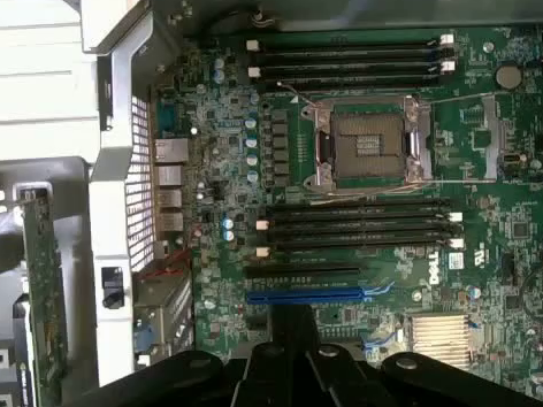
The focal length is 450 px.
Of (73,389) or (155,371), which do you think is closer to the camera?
(155,371)

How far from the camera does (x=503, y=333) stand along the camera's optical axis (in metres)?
0.370

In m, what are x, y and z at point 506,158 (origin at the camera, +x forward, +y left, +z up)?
(0.340, -0.175, 0.034)

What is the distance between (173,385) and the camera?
0.303ft

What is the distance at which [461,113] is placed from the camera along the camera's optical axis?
1.167 ft

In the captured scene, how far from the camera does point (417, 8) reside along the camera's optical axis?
0.312 metres

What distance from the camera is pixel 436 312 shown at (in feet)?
1.209

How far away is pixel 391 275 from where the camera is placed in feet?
1.199

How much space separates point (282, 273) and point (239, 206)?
0.204ft

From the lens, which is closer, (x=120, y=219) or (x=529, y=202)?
(x=120, y=219)

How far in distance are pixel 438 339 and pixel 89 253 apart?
29.3cm

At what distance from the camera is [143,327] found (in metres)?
0.241

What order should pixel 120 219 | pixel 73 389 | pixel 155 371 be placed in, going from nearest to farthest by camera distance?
pixel 155 371 < pixel 120 219 < pixel 73 389

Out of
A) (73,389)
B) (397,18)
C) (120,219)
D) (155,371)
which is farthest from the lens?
(73,389)

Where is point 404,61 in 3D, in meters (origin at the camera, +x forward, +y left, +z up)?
(0.351, -0.103, 0.111)

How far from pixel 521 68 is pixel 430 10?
95 millimetres

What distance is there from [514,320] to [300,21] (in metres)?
0.288

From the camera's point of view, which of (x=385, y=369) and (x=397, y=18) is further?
(x=397, y=18)

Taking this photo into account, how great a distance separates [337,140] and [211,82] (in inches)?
4.30

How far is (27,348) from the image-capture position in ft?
0.983

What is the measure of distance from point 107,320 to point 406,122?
26.0 centimetres

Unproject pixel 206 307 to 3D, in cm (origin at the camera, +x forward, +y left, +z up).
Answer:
(36.3, 5.2, -8.3)

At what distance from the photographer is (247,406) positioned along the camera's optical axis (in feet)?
0.278
